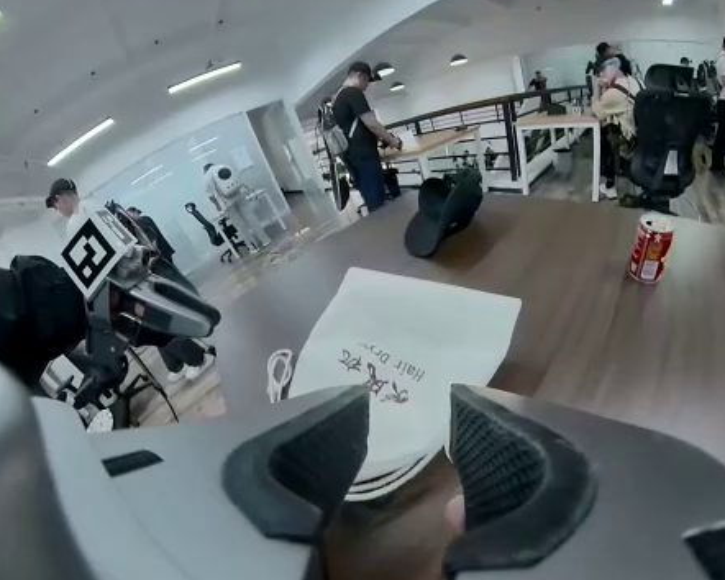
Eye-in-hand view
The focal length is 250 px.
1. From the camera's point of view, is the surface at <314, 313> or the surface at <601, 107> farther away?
surface at <601, 107>
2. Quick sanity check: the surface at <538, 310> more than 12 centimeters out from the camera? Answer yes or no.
yes
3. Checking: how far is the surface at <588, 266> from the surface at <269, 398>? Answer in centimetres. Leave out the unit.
53.4
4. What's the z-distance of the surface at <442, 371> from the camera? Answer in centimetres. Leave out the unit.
26.9
